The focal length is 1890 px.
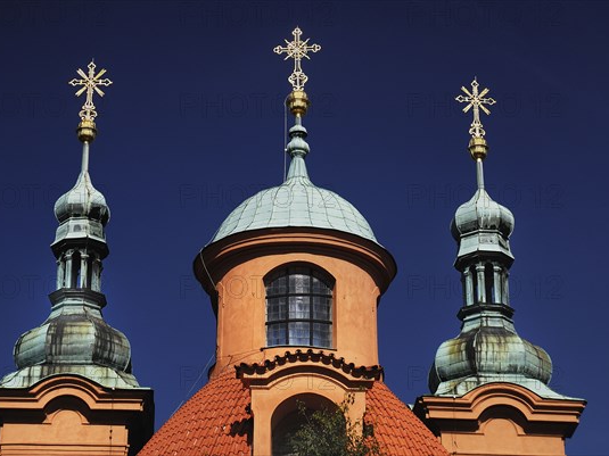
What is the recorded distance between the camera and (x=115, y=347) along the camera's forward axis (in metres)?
38.1

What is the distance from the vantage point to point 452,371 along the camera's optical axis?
1531 inches

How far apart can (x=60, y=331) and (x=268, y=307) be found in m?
4.41

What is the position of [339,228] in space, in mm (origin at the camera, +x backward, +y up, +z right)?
(-37287, 0, 695)

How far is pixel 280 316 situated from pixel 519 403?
17.0 feet

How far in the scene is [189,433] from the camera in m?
33.8

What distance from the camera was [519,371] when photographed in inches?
1517

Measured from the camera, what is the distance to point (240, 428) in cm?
3281

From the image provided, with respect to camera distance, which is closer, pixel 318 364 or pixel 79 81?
pixel 318 364

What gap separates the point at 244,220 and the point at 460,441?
20.2ft

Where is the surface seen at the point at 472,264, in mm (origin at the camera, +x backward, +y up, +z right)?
(-40620, -781, 3612)

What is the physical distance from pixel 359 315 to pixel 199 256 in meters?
3.56

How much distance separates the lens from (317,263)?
36.9 meters

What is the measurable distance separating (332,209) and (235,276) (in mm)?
2458

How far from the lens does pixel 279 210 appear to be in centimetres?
3768

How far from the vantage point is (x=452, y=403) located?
37.5 metres

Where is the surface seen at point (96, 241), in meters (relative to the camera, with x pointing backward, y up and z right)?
(-40.03, -0.29, -4.41)

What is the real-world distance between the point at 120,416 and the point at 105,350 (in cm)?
156

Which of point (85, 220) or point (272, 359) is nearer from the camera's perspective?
point (272, 359)

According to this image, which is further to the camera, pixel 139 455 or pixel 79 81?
pixel 79 81

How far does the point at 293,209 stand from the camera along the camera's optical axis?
37.6 meters
